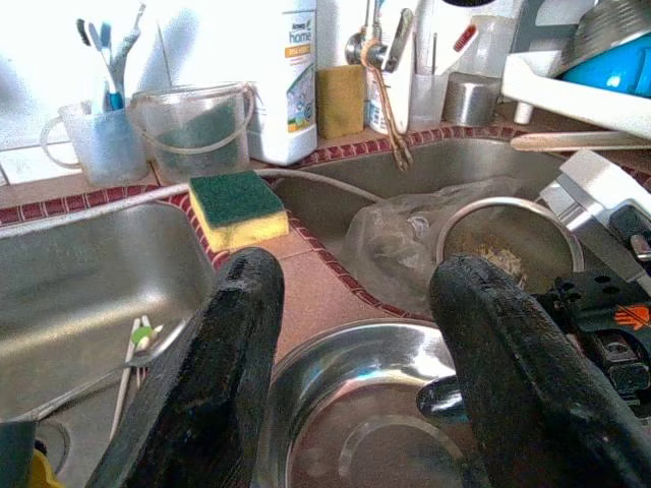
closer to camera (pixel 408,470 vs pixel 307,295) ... Pixel 408,470
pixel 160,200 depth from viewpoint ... 0.428 meters
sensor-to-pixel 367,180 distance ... 0.569 meters
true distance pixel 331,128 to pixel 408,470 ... 0.457 meters
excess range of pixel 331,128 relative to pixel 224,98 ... 0.147 meters
